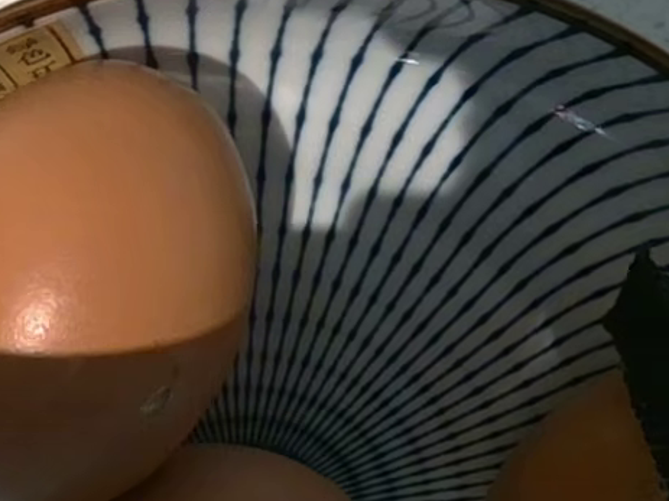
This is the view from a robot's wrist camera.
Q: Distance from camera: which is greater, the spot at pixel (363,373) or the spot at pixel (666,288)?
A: The spot at pixel (363,373) is further.
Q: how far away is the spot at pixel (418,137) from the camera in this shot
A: Roughly 6 inches from the viewpoint.
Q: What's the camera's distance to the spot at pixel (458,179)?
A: Estimated at 6 inches.
